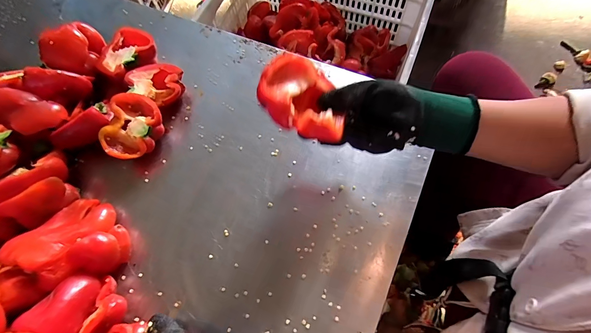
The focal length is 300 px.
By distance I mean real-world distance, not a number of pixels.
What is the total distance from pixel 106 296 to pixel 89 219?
107mm

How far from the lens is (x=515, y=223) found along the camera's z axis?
375 mm

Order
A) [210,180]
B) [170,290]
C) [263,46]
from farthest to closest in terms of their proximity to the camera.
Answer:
[263,46], [210,180], [170,290]

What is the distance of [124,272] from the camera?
412mm

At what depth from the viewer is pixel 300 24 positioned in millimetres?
745

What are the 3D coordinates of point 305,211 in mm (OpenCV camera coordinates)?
(14, 63, 428)

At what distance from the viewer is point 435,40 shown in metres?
0.99

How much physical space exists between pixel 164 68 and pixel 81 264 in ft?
1.01

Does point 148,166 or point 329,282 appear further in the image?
point 148,166

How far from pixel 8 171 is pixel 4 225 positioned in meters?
0.07

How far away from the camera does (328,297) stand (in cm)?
38.3

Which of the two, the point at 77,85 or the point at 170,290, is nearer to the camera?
the point at 170,290

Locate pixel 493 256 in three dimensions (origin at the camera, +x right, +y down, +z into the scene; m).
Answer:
(0.231, 0.105, 0.351)

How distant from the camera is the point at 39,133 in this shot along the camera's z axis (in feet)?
1.51

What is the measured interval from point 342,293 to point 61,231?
370 mm

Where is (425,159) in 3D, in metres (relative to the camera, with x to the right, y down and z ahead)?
(0.190, -0.010, 0.442)

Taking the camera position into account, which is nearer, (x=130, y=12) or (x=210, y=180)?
(x=210, y=180)

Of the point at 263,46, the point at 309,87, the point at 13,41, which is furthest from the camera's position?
the point at 13,41

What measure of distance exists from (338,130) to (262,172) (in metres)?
0.16

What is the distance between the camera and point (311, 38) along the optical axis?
0.71m

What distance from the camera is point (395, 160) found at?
44.7 cm

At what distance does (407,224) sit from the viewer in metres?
0.41

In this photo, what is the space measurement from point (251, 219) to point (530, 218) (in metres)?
0.36
